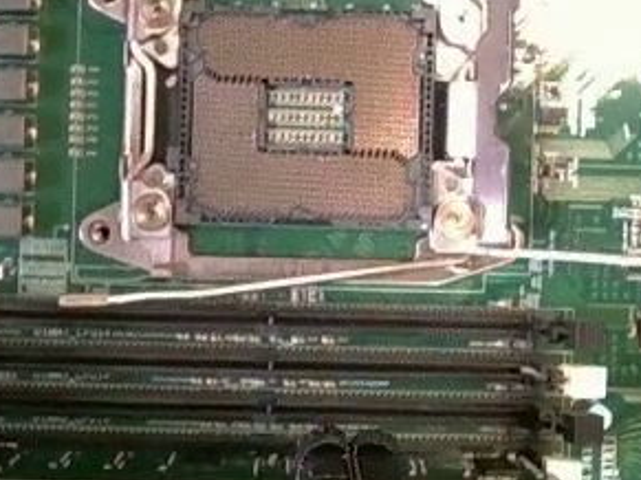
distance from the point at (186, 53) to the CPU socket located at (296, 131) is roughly 3 cm
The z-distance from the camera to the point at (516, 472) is 19 cm.
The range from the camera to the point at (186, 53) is 20 cm.
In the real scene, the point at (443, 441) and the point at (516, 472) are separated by 2 cm, point to point.
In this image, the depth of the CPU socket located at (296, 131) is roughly 20 cm.
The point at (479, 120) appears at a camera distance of 19 cm.
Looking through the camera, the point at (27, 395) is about 20 cm away.
